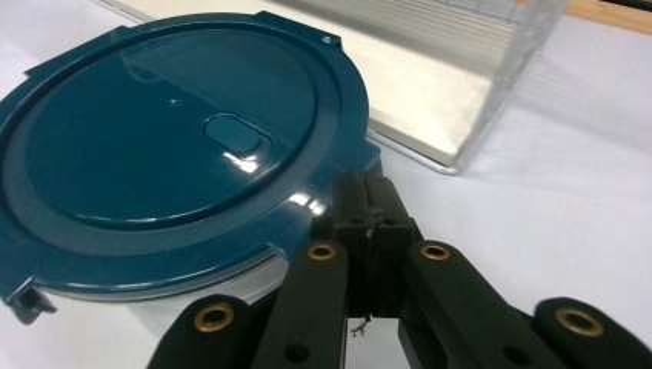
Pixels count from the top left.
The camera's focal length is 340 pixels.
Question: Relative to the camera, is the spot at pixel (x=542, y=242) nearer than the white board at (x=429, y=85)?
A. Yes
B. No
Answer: A

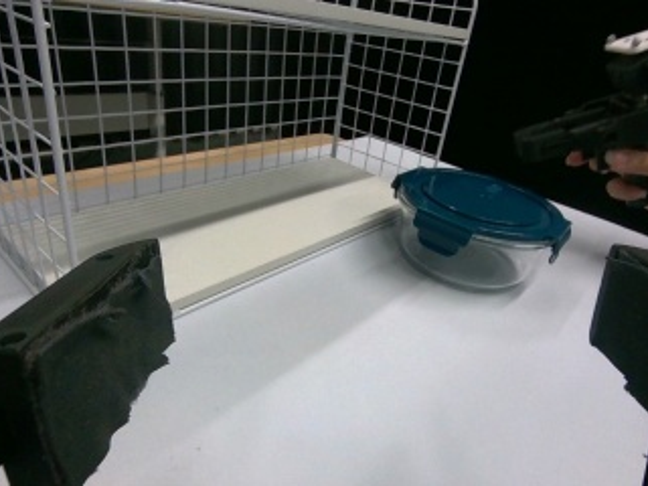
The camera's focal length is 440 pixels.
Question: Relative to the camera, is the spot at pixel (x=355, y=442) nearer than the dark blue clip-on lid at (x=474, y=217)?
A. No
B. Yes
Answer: B

